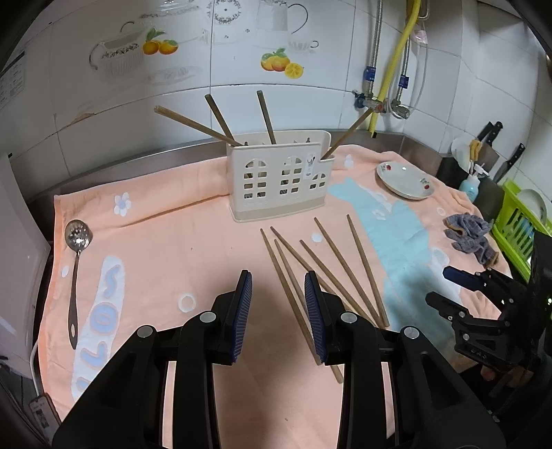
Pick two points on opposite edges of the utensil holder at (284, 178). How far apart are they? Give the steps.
True size ≈ 15.5 cm
Edges: (278, 131), (284, 215)
Apparent size = sqrt((284 - 278)^2 + (215 - 131)^2) = 84 px
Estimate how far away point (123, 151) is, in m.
0.314
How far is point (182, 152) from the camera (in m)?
0.355
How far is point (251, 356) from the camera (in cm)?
20.6
